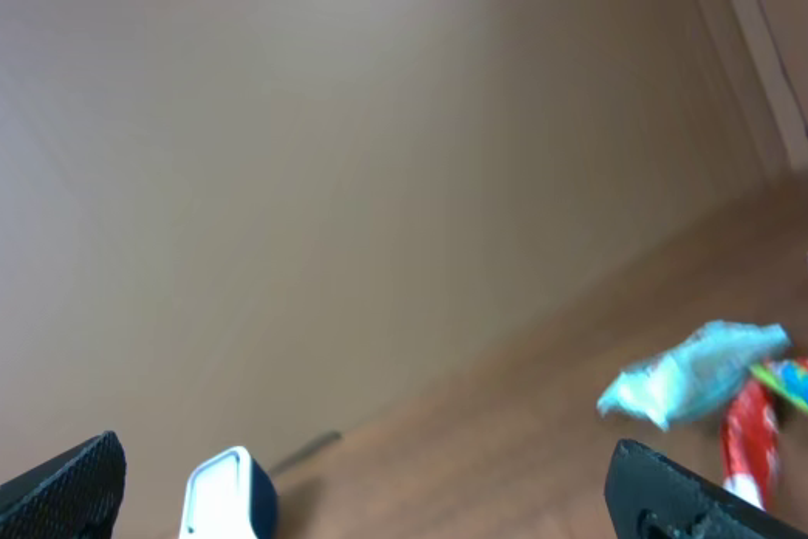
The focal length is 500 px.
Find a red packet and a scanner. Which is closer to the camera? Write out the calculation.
Red packet: at (745, 456), depth ≈ 31.6 cm
Scanner: at (229, 504), depth ≈ 53.6 cm
Comparison: 31.6 < 53.6
Answer: red packet
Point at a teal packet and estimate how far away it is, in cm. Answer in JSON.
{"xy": [692, 372], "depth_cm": 37.1}
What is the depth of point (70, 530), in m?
0.08
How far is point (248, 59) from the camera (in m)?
0.57
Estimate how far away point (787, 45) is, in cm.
57.3
